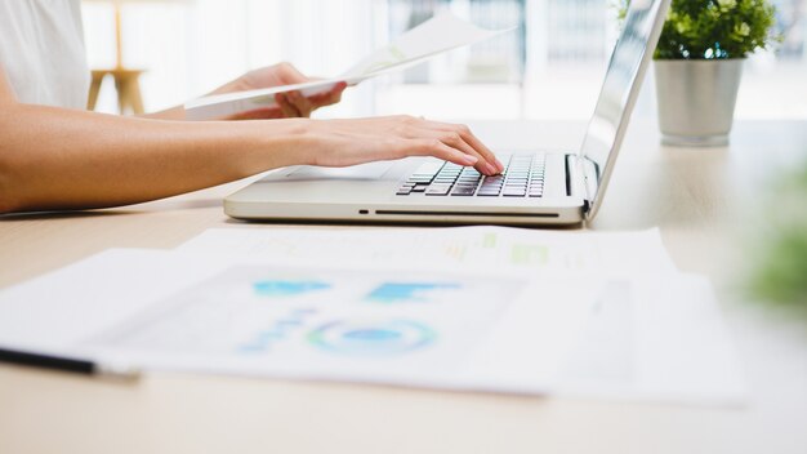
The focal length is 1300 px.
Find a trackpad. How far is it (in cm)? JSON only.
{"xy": [342, 172], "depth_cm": 94.8}
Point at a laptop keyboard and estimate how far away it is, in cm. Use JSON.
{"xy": [477, 183], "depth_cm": 88.9}
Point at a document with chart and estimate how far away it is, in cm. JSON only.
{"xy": [365, 69], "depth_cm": 103.1}
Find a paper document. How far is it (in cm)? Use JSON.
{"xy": [445, 249], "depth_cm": 75.1}
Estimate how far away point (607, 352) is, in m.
0.604
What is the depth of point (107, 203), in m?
0.889
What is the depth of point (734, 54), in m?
1.173
